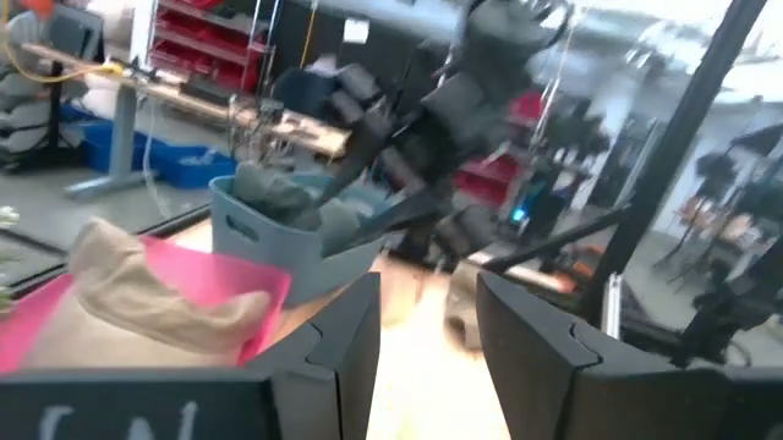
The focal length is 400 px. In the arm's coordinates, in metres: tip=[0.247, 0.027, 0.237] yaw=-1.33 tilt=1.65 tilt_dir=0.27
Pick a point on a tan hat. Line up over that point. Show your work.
Tan hat: pixel (126, 323)
Spot straight below the gripper: below the picture
Error right in the picture ≈ -0.160 m
Error up in the picture ≈ 0.144 m
Picture right, in the arm's axes = (cos(yaw), sin(yaw)) = (cos(-1.33), sin(-1.33)) = (0.238, -0.971)
Picture up, in the arm's axes = (-sin(yaw), cos(yaw)) = (0.971, 0.238)
Move = error right · picture right + error up · picture up = -0.160 · (0.238, -0.971) + 0.144 · (0.971, 0.238) = (0.102, 0.190) m
Goal = tip + move = (0.247, 0.027) + (0.102, 0.190) = (0.349, 0.217) m
Length of the move = √(0.102² + 0.190²) = 0.216 m
Lined up already (within 0.02 m)? 0.216 ≥ 0.02, so no
